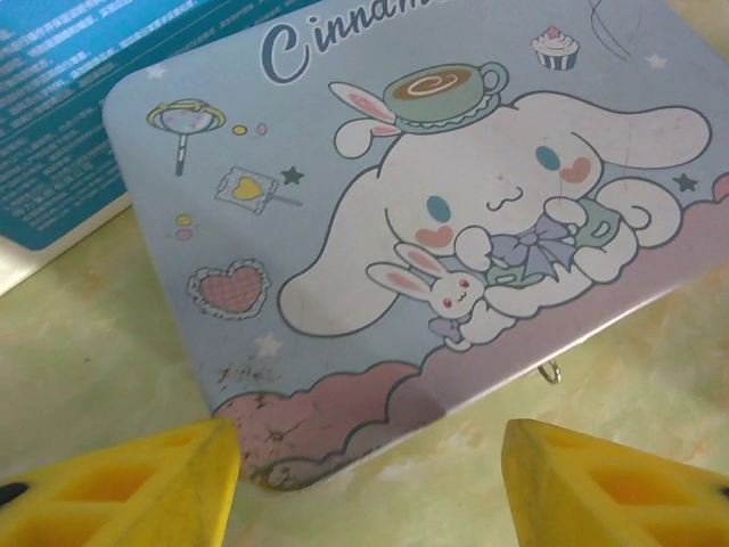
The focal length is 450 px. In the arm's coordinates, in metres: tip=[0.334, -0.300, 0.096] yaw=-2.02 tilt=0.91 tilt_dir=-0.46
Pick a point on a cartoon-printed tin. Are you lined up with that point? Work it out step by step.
Cartoon-printed tin: at (456, 228)
Where the gripper would land if lowered straight down: (369, 415)
Offset right in the image ≈ 0.022 m
Offset up in the image ≈ 0.046 m
Image right, in the arm's axes = (cos(yaw), sin(yaw)) = (cos(-2.02), sin(-2.02)) = (-0.434, -0.901)
Image up, in the arm's axes = (-sin(yaw), cos(yaw)) = (0.901, -0.434)
Move = offset right × image right + offset up × image up = 0.022 × (-0.434, -0.901) + 0.046 × (0.901, -0.434) = (0.032, -0.040) m
Target = tip + move = (0.334, -0.300) + (0.032, -0.040) = (0.366, -0.340) m
Distance to move = √(0.032² + (-0.040)²) = 0.051 m
Lined up (within 0.02 m)? 0.051 ≥ 0.02, so no
